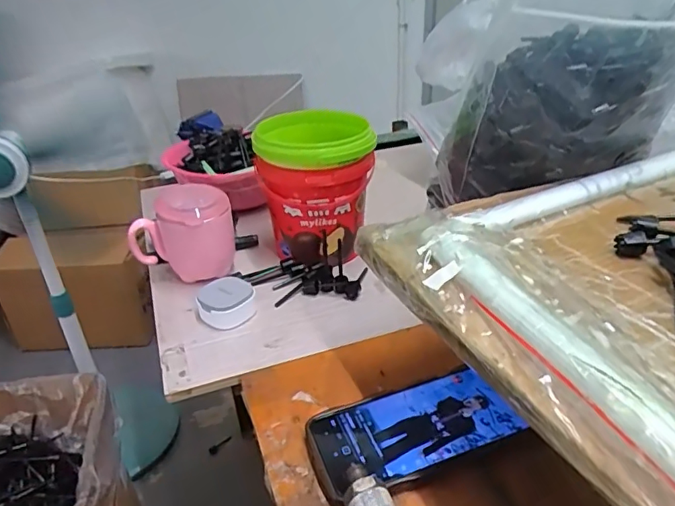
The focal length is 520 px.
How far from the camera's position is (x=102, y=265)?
148.4 cm

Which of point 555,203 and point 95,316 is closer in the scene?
point 555,203

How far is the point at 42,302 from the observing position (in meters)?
1.542

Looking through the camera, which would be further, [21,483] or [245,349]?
[21,483]

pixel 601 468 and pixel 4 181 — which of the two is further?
pixel 4 181

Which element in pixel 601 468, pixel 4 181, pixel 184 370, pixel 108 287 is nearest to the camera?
pixel 601 468

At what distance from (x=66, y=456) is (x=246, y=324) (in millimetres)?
537

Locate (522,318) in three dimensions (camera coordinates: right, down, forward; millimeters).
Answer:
(99, 35, 275)

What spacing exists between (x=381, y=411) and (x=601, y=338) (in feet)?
0.624

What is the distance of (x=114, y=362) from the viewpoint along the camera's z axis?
1571 mm

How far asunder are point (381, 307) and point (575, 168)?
0.740ft

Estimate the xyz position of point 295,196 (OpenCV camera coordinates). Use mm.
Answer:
(-46, -61, 556)

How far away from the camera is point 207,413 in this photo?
135.9cm

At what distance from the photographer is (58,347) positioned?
1.642m

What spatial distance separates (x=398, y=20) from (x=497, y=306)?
167.8 cm

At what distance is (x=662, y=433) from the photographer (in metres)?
0.203

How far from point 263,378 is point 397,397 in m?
0.122

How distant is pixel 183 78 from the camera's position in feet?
5.654

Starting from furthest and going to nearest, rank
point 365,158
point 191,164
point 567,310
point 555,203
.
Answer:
point 191,164, point 365,158, point 555,203, point 567,310

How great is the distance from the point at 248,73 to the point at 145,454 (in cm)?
123.0

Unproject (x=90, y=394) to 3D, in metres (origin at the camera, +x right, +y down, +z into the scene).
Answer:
(-0.408, 0.233, 0.854)

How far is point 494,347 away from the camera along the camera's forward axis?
10.81 inches

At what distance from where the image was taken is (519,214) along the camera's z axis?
14.97 inches
